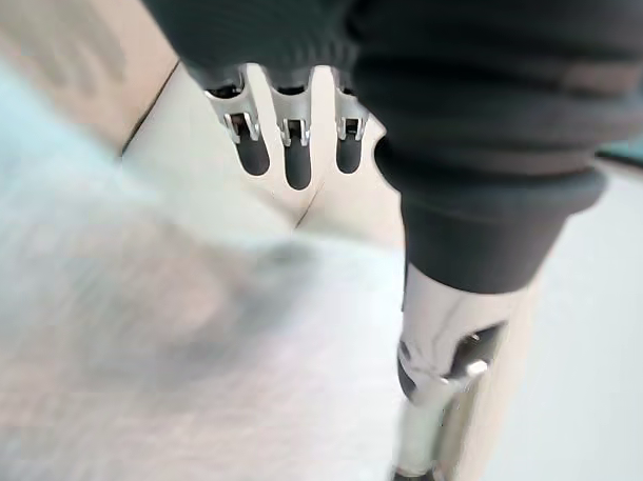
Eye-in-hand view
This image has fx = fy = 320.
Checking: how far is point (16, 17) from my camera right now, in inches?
5.7 in

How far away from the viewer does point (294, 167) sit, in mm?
177 mm

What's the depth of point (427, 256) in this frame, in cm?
7.0 cm

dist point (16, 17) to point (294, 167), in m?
0.137 m

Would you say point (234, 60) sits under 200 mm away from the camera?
Yes

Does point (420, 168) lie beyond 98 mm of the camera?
No

